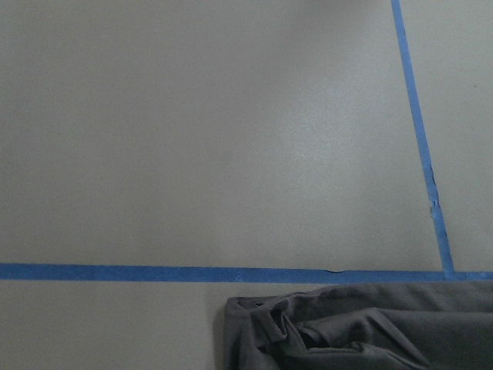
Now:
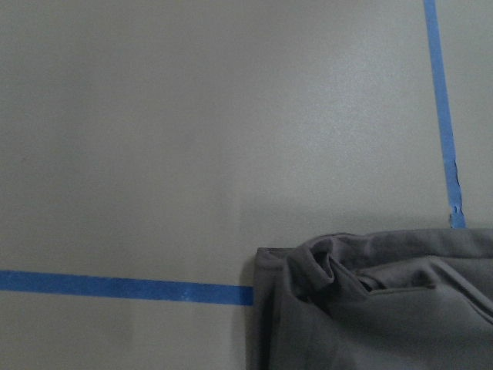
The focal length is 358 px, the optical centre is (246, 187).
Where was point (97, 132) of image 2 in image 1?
[151, 153]
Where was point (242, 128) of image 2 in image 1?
[264, 146]
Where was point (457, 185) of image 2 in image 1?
[434, 184]
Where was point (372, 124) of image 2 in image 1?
[365, 139]
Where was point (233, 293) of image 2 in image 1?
[269, 275]
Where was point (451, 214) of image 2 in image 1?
[431, 207]
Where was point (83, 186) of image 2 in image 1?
[145, 197]
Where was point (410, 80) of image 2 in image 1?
[391, 103]
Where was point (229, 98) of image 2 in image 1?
[252, 122]
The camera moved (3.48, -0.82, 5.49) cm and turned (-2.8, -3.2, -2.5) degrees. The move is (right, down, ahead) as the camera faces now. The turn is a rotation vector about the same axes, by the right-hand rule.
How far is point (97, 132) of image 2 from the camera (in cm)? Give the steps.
In image 1: (151, 153)
Lens distortion: small
With the camera's turn undone = (151, 153) rotated by (2.8, 3.2, 2.5) degrees = (174, 132)
Disparity in x = 174 - 97 = 77 px
Pixels from centre = 174 - 246 = -72 px
Depth = (focal length × move right - pixels from centre × move ahead) / disparity = (358 × 3.48 - (-72) × 5.49) / 77 = (1245.84 - (-395.28)) / 77 = 1641.12 / 77 = 21.3 cm
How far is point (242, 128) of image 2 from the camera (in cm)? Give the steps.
In image 1: (264, 146)
Lens distortion: small
With the camera's turn undone = (264, 146) rotated by (2.8, 3.2, 2.5) degrees = (286, 129)
Disparity in x = 286 - 242 = 44 px
Pixels from centre = 286 - 246 = 40 px
Depth = (focal length × move right - pixels from centre × move ahead) / disparity = (358 × 3.48 - 40 × 5.49) / 44 = (1245.84 - 219.6) / 44 = 1026.24 / 44 = 23.3 cm
